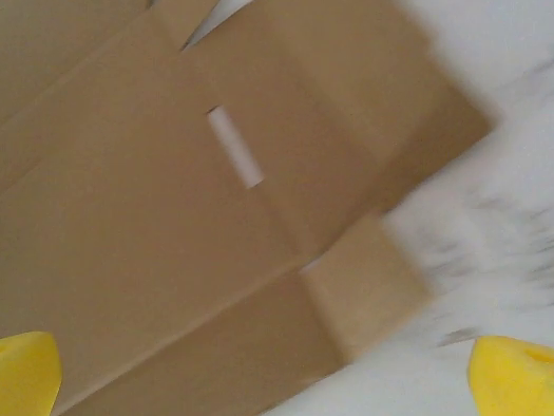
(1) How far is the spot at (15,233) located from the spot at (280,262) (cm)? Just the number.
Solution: 18.8
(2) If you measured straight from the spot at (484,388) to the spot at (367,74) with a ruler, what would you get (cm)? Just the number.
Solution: 16.5
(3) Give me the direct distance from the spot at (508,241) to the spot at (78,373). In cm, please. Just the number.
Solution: 22.5
